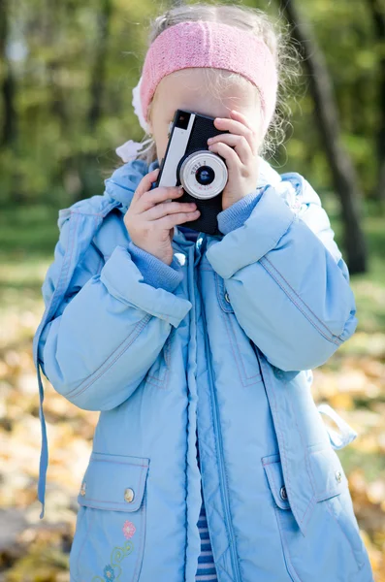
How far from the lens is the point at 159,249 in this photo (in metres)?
1.60

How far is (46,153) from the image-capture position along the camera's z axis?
62.7 feet

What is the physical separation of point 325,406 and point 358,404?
2326 millimetres

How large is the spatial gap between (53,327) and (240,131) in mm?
629

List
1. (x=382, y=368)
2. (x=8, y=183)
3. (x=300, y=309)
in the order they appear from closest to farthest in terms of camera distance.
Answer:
(x=300, y=309) < (x=382, y=368) < (x=8, y=183)

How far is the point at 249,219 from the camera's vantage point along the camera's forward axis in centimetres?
155

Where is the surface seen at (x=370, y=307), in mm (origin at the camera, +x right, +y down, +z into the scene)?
(1769, 159, 6859)

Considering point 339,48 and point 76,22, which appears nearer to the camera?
point 339,48

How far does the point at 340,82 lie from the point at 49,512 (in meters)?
19.3

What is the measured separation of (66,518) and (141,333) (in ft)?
5.40

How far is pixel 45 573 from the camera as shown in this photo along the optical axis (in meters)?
2.52

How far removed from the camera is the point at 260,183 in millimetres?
1723

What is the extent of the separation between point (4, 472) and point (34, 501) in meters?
0.30

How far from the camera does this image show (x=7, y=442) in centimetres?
360

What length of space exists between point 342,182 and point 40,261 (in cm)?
453

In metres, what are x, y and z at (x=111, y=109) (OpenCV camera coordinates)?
(-3.01, -6.72, 25.55)

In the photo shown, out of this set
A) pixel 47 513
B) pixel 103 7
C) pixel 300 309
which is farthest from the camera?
pixel 103 7

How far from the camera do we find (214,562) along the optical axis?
154 cm

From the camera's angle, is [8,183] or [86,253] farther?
[8,183]

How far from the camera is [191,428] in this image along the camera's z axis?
153 cm

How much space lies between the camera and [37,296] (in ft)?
24.6

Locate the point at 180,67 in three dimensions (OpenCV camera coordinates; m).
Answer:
(-0.03, -0.52, 1.61)

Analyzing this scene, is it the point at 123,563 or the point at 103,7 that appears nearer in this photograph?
the point at 123,563
